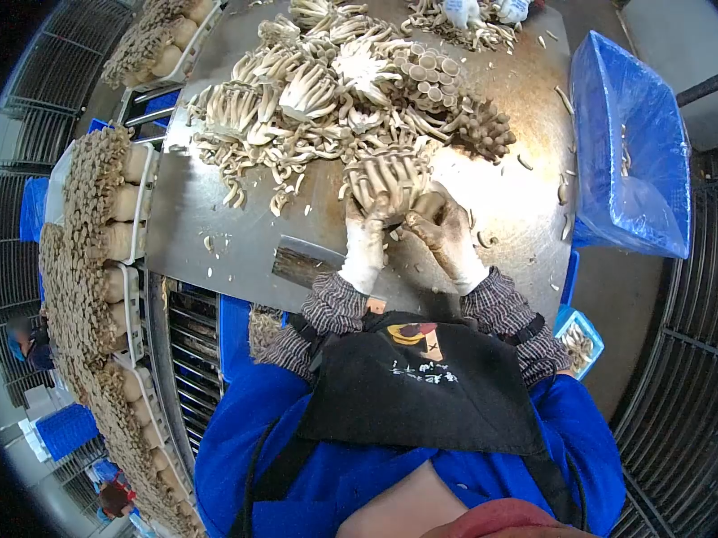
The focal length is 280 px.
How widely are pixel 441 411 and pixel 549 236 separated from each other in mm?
544

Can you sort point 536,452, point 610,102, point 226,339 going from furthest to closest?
point 226,339
point 610,102
point 536,452

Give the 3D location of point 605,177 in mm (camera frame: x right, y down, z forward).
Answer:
(538, -206, 397)

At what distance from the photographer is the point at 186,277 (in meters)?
0.727

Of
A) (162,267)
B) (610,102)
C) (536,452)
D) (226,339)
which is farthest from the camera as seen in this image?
(226,339)

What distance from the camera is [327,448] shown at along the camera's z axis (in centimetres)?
20.7

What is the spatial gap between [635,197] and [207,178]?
1.140 meters

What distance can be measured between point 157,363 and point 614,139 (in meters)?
1.637

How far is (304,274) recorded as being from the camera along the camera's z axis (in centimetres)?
65.7

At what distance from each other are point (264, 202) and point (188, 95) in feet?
1.886

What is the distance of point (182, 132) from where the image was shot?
2.292 ft

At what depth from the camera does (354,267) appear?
0.428 m

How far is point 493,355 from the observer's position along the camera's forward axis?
1.074 feet

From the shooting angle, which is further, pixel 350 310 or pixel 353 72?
pixel 353 72

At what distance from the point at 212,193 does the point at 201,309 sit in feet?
3.262

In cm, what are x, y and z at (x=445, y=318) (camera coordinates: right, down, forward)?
(19.9, 11.5, 61.1)

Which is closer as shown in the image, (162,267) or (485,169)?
(485,169)

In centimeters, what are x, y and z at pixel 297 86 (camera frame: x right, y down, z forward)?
(-14.2, -39.0, 48.6)

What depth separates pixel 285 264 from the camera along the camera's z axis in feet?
2.178

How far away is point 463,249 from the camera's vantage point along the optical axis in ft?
1.173

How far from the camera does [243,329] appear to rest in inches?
59.15

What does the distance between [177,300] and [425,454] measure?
6.035 ft
